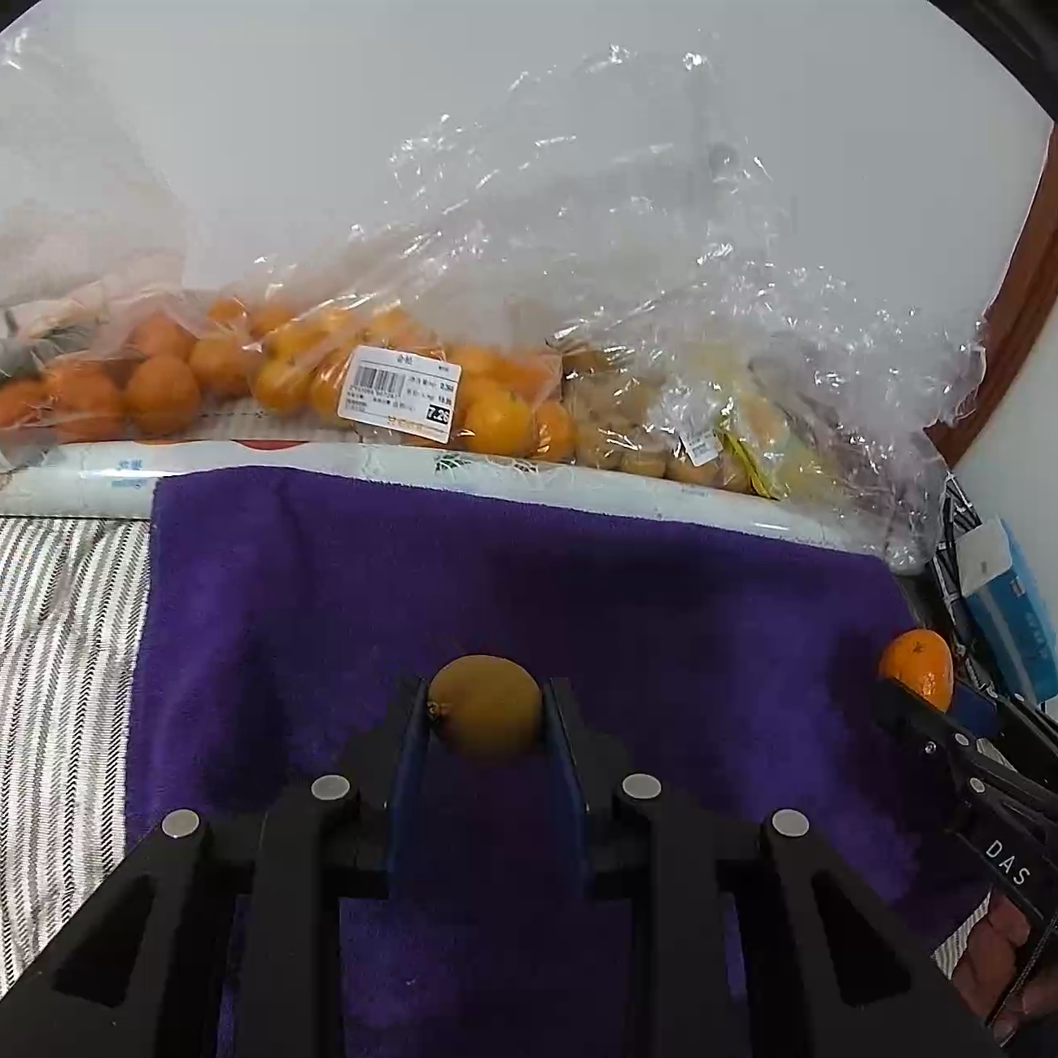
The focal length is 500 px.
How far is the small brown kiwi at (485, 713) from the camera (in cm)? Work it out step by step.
Physical size: about 2.3 cm
Edge pixels: (485, 655), (485, 755)
Size in pixels = 755 - 655 = 100 px
Distance from the camera = focal length * physical size / size in pixels = 500 * 2.3 / 100 = 11.5 cm
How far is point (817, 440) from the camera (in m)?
0.24
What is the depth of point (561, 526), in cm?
18.0
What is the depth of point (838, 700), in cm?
19.5
